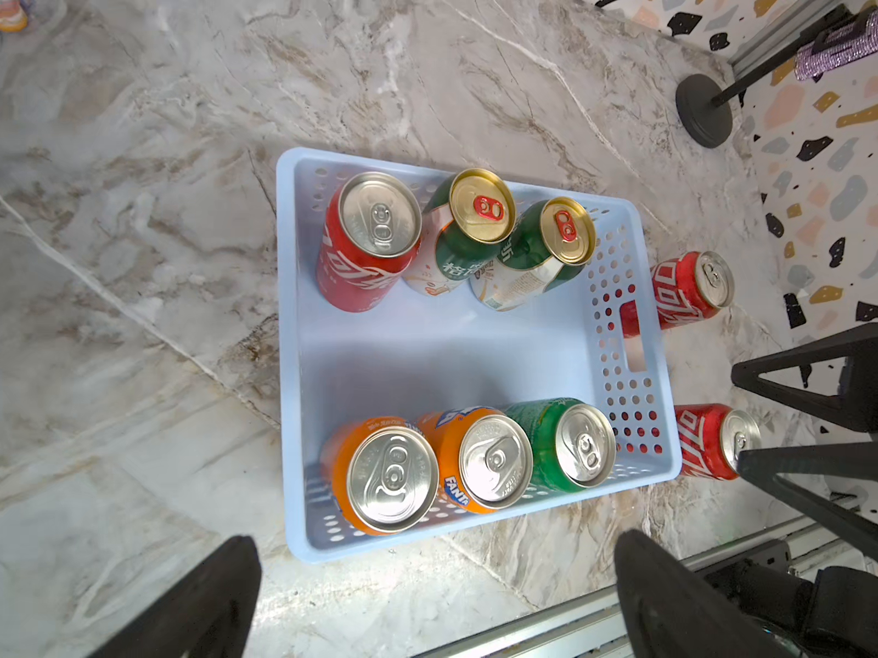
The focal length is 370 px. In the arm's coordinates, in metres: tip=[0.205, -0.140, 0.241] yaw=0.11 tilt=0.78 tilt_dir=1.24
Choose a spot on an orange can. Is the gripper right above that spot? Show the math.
Orange can: at (480, 442)
Where the gripper would land: (352, 488)
Gap right in the picture ≈ 0.078 m
Gap up in the picture ≈ 0.022 m
Picture right, in the arm's axes = (cos(yaw), sin(yaw)) = (cos(0.11), sin(0.11)) = (0.994, 0.110)
Picture up, in the arm's axes = (-sin(yaw), cos(yaw)) = (-0.110, 0.994)
Move = gap right * picture right + gap up * picture up = 0.078 * (0.994, 0.110) + 0.022 * (-0.110, 0.994) = (0.075, 0.030) m
New position = tip + move = (0.205, -0.140) + (0.075, 0.030) = (0.280, -0.110) m
Distance to move = sqrt(0.075^2 + 0.030^2) = 0.081 m
Lined up (within 0.02 m)? 0.081 >= 0.02, so no
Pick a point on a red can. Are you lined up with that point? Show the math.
Red can: at (373, 222)
Where the gripper would land: (352, 488)
Gap right in the picture ≈ 0.006 m
Gap up in the picture ≈ 0.146 m
Picture right, in the arm's axes = (cos(yaw), sin(yaw)) = (cos(0.11), sin(0.11)) = (0.994, 0.110)
Picture up, in the arm's axes = (-sin(yaw), cos(yaw)) = (-0.110, 0.994)
Move = gap right * picture right + gap up * picture up = 0.006 * (0.994, 0.110) + 0.146 * (-0.110, 0.994) = (-0.010, 0.146) m
New position = tip + move = (0.205, -0.140) + (-0.010, 0.146) = (0.195, 0.006) m
Distance to move = sqrt((-0.010)^2 + 0.146^2) = 0.146 m
Lined up (within 0.02 m)? 0.146 >= 0.02, so no
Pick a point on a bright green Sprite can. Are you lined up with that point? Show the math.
Bright green Sprite can: at (568, 428)
Where the gripper would land: (352, 488)
Gap right in the picture ≈ 0.147 m
Gap up in the picture ≈ 0.029 m
Picture right, in the arm's axes = (cos(yaw), sin(yaw)) = (cos(0.11), sin(0.11)) = (0.994, 0.110)
Picture up, in the arm's axes = (-sin(yaw), cos(yaw)) = (-0.110, 0.994)
Move = gap right * picture right + gap up * picture up = 0.147 * (0.994, 0.110) + 0.029 * (-0.110, 0.994) = (0.143, 0.045) m
New position = tip + move = (0.205, -0.140) + (0.143, 0.045) = (0.348, -0.095) m
Distance to move = sqrt(0.143^2 + 0.045^2) = 0.150 m
Lined up (within 0.02 m)? 0.150 >= 0.02, so no
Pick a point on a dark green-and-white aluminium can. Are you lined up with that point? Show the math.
Dark green-and-white aluminium can: at (546, 252)
Where the gripper would land: (352, 488)
Gap right in the picture ≈ 0.136 m
Gap up in the picture ≈ 0.149 m
Picture right, in the arm's axes = (cos(yaw), sin(yaw)) = (cos(0.11), sin(0.11)) = (0.994, 0.110)
Picture up, in the arm's axes = (-sin(yaw), cos(yaw)) = (-0.110, 0.994)
Move = gap right * picture right + gap up * picture up = 0.136 * (0.994, 0.110) + 0.149 * (-0.110, 0.994) = (0.119, 0.163) m
New position = tip + move = (0.205, -0.140) + (0.119, 0.163) = (0.324, 0.023) m
Distance to move = sqrt(0.119^2 + 0.163^2) = 0.202 m
Lined up (within 0.02 m)? 0.202 >= 0.02, so no
